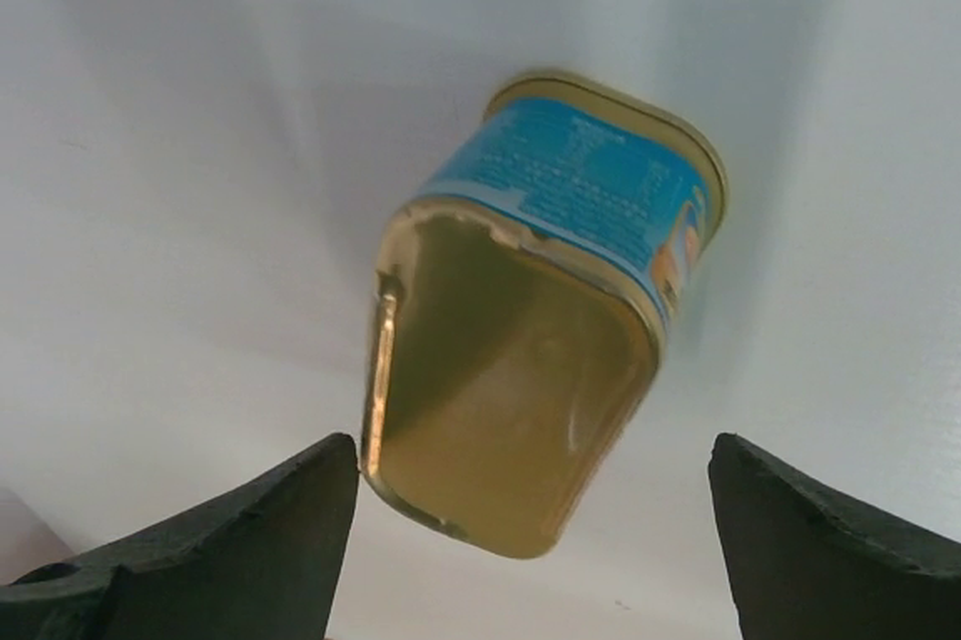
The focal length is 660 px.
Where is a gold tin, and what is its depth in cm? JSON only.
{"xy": [532, 269], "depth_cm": 10.2}
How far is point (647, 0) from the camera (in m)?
0.12
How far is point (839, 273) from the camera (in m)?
0.14
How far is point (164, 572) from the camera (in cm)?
7.3
